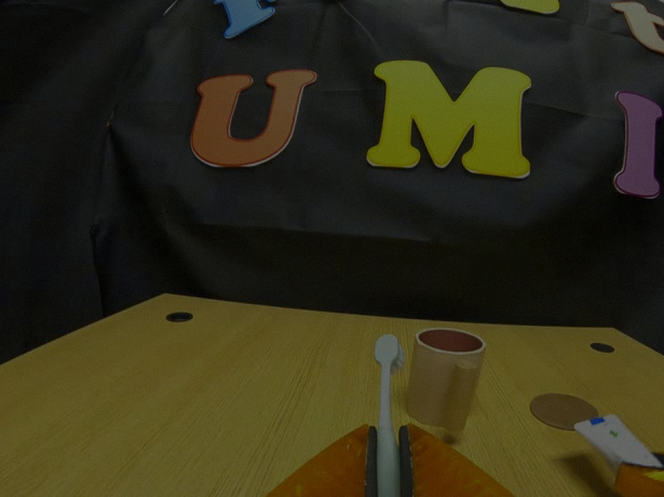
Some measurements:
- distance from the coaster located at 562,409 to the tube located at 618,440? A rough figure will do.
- Approximately 17 cm.
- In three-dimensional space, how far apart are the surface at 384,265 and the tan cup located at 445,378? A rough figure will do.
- Approximately 39 cm.
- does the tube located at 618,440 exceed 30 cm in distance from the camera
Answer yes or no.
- No.
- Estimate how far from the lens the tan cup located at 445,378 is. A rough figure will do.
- Approximately 29 cm.
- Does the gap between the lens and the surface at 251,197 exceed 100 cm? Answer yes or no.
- No.
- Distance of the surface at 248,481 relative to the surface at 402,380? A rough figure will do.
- Approximately 25 cm.
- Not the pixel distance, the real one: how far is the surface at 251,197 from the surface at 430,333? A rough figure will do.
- Approximately 50 cm.
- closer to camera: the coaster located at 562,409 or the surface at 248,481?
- The surface at 248,481.
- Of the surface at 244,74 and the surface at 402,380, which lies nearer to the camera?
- The surface at 402,380.
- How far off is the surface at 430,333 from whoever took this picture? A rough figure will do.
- Approximately 34 cm.
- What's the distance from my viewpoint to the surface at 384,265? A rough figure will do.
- Approximately 67 cm.
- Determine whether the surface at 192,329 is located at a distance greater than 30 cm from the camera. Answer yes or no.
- Yes.
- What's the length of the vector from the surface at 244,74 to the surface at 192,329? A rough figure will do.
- Approximately 64 cm.
